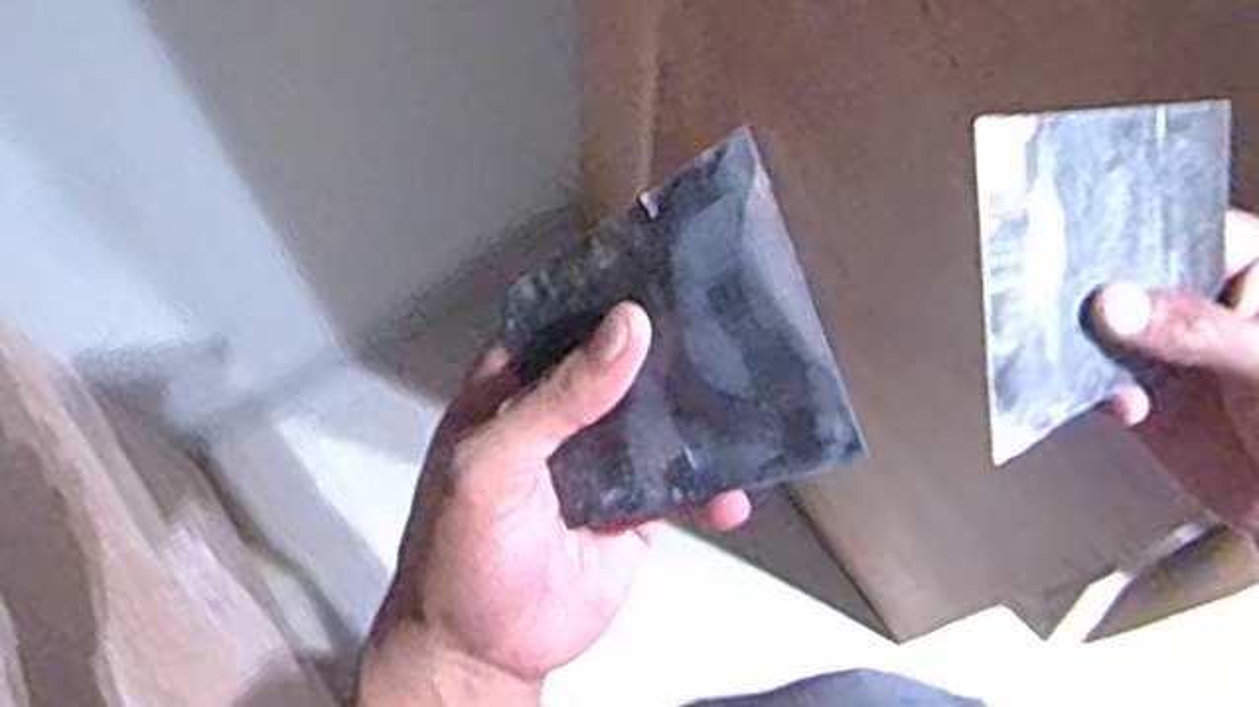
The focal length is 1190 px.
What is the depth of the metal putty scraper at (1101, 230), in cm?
39.0
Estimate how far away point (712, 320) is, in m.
0.35
